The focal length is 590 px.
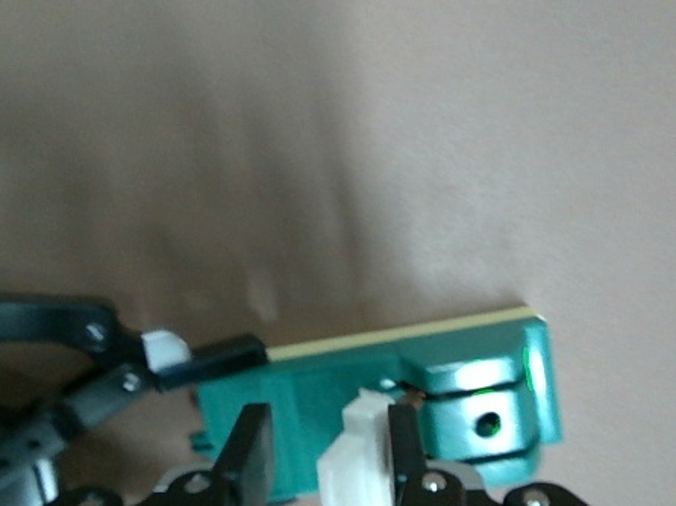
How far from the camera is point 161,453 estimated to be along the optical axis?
0.747ft

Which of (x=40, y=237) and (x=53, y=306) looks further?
(x=40, y=237)

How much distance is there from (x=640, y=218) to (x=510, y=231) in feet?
0.164

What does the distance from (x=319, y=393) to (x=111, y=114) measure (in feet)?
0.408

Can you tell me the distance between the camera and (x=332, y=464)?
0.154 meters

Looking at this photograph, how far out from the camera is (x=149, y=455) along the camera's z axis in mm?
228

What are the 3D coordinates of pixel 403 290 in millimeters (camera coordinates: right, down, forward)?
(25, 14, 220)

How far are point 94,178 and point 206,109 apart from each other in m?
0.048

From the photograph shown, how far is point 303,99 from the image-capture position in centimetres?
21.3

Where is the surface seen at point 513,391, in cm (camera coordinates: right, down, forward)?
(5.3, 4.2, 17.6)

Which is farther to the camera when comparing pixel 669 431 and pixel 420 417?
pixel 669 431

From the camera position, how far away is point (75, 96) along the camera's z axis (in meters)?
0.213

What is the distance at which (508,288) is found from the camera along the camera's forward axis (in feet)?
0.719

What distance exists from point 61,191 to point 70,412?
8.3 centimetres

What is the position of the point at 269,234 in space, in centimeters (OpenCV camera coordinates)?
(-2.5, -0.7, 21.8)

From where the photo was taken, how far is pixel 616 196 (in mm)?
215

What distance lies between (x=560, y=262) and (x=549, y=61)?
75 millimetres

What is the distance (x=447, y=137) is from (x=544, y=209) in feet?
0.149

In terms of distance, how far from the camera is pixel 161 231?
0.716ft

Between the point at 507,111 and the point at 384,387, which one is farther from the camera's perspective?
the point at 507,111

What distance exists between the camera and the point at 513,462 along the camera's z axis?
17.9 centimetres
